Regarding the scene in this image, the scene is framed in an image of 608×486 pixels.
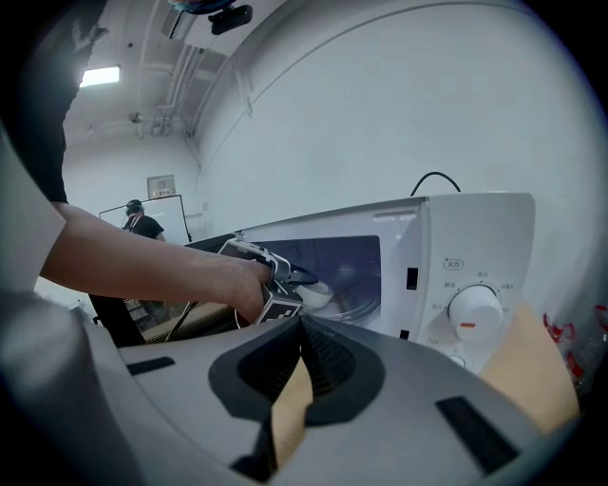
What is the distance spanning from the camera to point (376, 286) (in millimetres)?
320

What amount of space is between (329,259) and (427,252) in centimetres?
39.5

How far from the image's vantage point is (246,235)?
0.280m

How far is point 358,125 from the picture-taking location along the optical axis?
0.517 m

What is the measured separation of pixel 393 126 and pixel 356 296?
660mm

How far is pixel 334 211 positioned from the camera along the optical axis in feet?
0.466

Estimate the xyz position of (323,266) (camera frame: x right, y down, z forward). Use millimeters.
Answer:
(68, 82, 499)

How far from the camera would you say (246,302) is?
14.1 cm

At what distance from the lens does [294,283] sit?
237 mm

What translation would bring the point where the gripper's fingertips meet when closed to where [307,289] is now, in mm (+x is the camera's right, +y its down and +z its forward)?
(12, 29, 140)

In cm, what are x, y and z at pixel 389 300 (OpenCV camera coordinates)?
(8.8, 6.0, 13.0)

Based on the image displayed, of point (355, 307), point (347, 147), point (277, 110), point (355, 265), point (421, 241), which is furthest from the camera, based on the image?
point (277, 110)

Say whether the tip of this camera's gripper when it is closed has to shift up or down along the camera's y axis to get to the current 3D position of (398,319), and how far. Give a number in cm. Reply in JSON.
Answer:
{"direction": "down", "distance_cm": 2.9}

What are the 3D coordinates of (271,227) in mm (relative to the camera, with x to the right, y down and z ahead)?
(-51, -24, 218)

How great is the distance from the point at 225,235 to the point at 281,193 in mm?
708

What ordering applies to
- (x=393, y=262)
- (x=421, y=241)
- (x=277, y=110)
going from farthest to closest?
(x=277, y=110), (x=393, y=262), (x=421, y=241)

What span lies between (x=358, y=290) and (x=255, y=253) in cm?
25.5

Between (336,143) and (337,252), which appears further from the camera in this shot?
(336,143)

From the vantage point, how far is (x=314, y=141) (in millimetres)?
671

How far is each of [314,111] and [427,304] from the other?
92.6cm

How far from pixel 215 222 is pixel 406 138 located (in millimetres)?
2207

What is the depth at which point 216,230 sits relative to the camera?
190.3cm

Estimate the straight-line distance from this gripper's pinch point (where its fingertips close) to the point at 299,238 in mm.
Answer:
99

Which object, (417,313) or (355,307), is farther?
(355,307)

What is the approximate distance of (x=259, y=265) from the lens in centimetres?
19.2

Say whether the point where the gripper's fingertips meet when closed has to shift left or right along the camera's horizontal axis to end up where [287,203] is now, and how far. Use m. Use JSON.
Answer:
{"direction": "left", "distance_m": 0.103}

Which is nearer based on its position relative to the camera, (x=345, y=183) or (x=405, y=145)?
(x=405, y=145)
